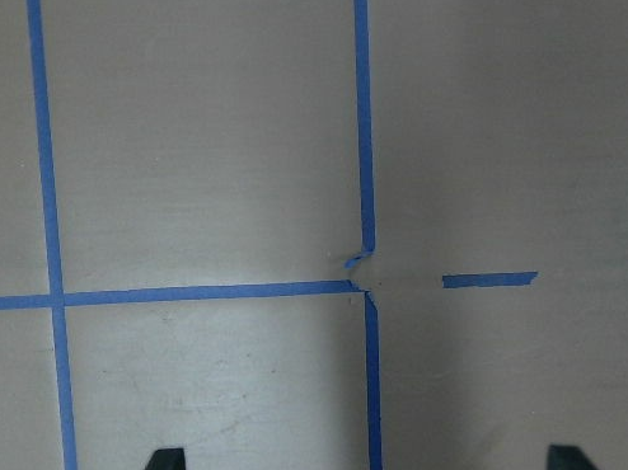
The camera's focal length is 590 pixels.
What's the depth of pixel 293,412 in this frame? Estimated at 46.8 cm.
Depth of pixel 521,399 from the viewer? About 46.7 cm.
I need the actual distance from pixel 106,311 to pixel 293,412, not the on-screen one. About 16.6 cm apart.
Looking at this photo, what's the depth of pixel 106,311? Maybe 46.1 cm.
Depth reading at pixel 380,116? About 44.9 cm from the camera.
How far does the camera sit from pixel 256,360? Approximately 46.4 cm.
